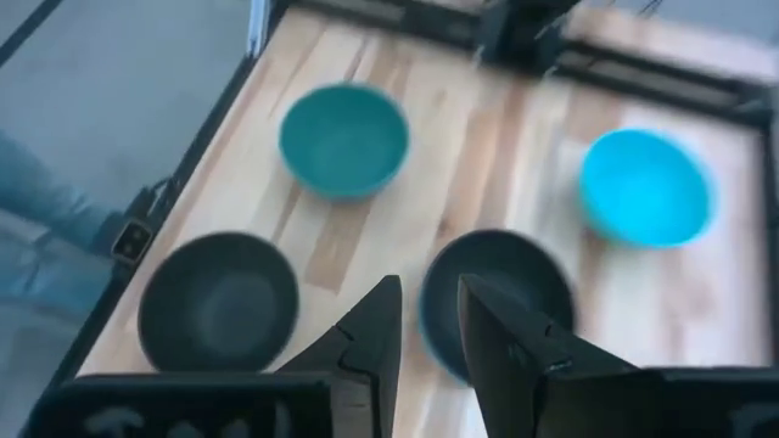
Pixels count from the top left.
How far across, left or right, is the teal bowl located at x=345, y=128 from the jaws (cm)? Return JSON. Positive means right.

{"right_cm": -7.0}

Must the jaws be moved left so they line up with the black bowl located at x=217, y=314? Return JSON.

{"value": true}

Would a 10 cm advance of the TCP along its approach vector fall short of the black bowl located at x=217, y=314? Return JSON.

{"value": true}

